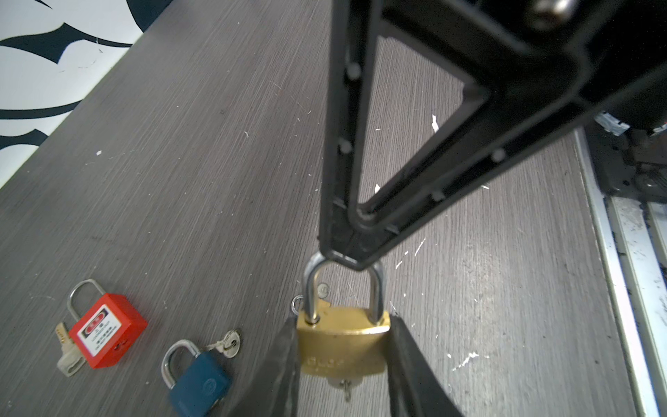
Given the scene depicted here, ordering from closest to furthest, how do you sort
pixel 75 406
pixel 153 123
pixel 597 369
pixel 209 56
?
pixel 597 369, pixel 75 406, pixel 153 123, pixel 209 56

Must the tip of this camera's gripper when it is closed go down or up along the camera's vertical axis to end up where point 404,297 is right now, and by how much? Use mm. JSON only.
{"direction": "down", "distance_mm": 33}

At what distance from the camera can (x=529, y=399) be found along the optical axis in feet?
0.578

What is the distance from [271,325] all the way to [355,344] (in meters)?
0.156

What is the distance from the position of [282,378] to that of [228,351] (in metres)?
0.183

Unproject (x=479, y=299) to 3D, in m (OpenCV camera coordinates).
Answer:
(0.122, 0.084, 0.208)

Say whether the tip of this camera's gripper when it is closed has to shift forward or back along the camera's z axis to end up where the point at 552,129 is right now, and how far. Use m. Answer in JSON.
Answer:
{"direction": "back", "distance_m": 0.045}

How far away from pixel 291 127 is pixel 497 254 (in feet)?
0.899

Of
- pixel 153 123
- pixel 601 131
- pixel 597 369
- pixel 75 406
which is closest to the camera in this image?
pixel 597 369

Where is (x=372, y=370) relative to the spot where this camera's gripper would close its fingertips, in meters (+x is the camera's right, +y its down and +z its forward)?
(0.012, 0.010, -0.005)

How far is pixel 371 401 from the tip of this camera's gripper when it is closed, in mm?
134

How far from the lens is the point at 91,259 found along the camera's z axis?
10.16 inches

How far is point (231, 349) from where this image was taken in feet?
0.677

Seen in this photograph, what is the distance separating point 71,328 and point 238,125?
0.254 m

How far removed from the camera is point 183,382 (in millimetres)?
188

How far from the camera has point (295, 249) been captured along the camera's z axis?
24.1 centimetres

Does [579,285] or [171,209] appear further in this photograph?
[171,209]

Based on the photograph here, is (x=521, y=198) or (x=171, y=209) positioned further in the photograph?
(x=171, y=209)

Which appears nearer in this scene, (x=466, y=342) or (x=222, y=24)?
(x=466, y=342)

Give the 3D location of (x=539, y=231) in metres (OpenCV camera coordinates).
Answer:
(0.192, 0.030, 0.228)

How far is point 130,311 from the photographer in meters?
0.222

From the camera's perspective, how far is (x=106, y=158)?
322mm

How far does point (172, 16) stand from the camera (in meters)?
0.475

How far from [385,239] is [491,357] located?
0.196 metres

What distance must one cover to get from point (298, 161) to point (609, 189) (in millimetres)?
330

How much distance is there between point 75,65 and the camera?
405 millimetres

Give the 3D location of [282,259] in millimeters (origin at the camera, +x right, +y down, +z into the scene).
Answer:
(-61, 57, 238)
